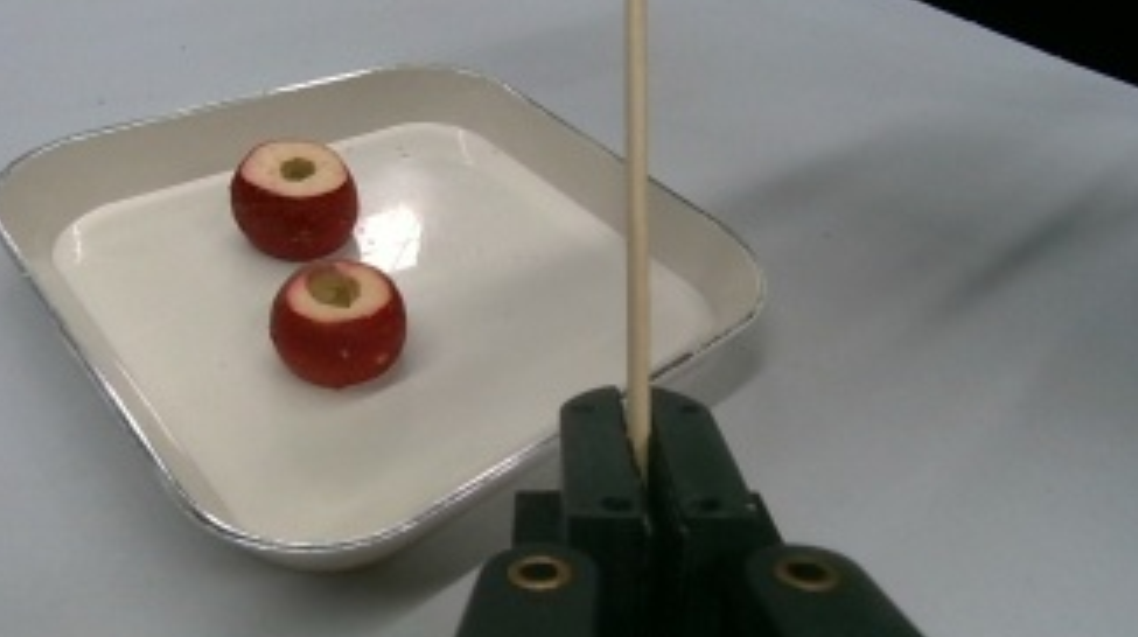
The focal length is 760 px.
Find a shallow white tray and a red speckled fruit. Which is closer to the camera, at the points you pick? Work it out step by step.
Shallow white tray: at (309, 470), depth ≈ 15.5 cm
Red speckled fruit: at (295, 194), depth ≈ 18.4 cm
Comparison: 15.5 < 18.4
Closer: shallow white tray
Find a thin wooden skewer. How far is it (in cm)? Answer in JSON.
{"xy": [639, 320], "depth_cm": 9.1}
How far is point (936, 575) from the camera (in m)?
0.160
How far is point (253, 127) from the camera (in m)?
0.223
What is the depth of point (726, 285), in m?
0.204
